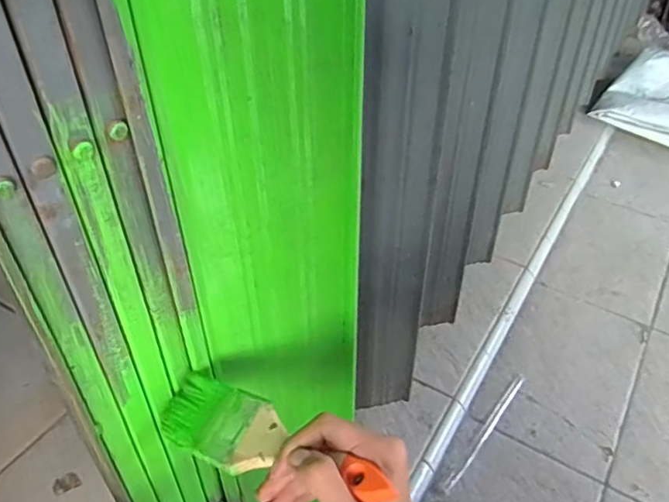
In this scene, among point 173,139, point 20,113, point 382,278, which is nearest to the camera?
point 20,113

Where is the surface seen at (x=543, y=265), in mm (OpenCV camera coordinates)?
(344, 23, 971)

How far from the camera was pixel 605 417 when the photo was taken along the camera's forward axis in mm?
778

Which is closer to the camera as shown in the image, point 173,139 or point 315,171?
point 173,139

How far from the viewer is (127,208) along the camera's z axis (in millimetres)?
328

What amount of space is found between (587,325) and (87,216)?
0.777 meters

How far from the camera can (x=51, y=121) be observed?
271 millimetres

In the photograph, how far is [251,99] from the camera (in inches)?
12.64

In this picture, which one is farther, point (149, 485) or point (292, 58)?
point (149, 485)

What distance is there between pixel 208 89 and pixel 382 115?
0.188 metres

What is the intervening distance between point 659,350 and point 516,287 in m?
0.218

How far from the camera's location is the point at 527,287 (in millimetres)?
937

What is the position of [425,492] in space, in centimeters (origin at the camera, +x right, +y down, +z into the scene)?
(10.6, 28.0, 69.0)

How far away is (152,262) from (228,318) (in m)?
0.084

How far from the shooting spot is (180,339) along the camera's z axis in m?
0.408

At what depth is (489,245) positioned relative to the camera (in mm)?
875

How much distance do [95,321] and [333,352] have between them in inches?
7.43

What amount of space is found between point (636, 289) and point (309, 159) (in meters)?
0.785

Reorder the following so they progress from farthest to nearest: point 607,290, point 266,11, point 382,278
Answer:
1. point 607,290
2. point 382,278
3. point 266,11

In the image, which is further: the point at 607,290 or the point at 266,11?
the point at 607,290

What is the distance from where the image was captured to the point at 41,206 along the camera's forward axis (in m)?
0.285

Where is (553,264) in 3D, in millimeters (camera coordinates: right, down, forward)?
(361, 22, 975)

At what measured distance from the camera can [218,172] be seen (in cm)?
34.7
